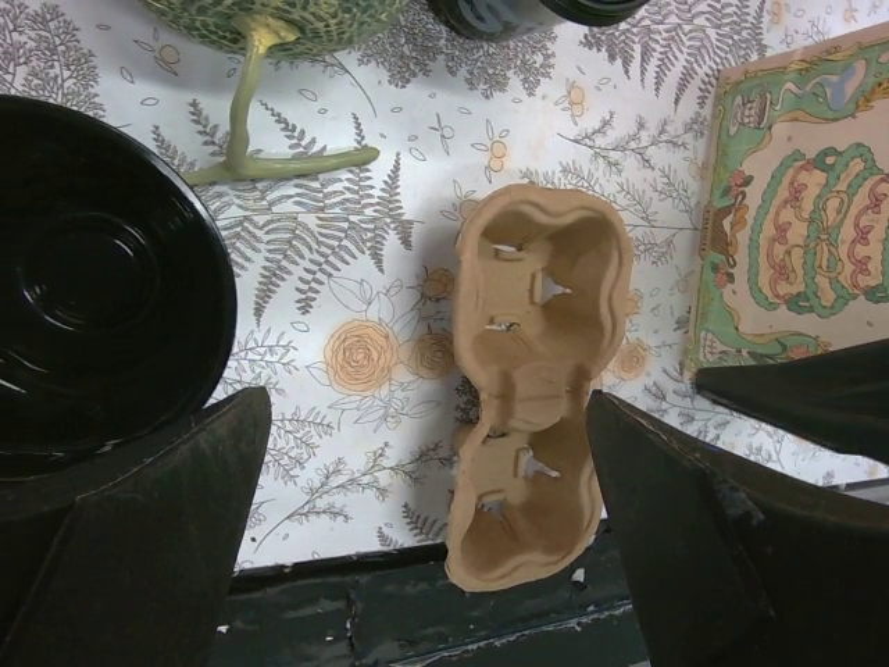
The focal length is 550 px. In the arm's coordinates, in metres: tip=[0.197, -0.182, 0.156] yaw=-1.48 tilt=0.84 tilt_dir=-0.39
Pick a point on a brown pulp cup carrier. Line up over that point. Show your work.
Brown pulp cup carrier: pixel (535, 343)
Where the gripper would land: (303, 334)
Offset right in the image ≈ 0.124 m
Offset up in the image ≈ -0.010 m
Image right, in the arm's axes = (cos(yaw), sin(yaw)) = (cos(-1.48), sin(-1.48)) = (0.091, -0.996)
Image up, in the arm's axes = (-sin(yaw), cos(yaw)) = (0.996, 0.091)
Move = offset right × image right + offset up × image up = 0.124 × (0.091, -0.996) + (-0.010) × (0.996, 0.091) = (0.001, -0.124) m
Goal = tip + move = (0.197, -0.182) + (0.001, -0.124) = (0.198, -0.306) m
Length of the move = √(0.001² + (-0.124)²) = 0.124 m
Lined up already (within 0.02 m)? 0.124 ≥ 0.02, so no
